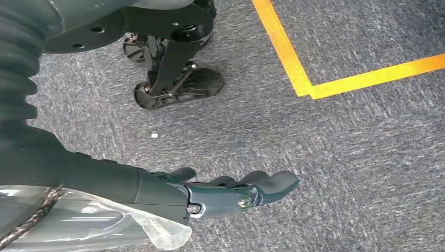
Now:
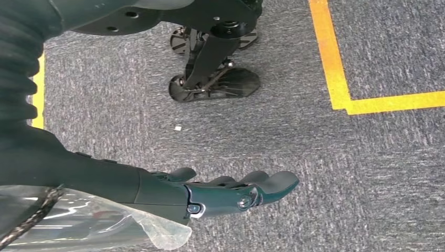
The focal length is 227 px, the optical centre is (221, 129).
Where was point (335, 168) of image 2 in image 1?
[313, 150]
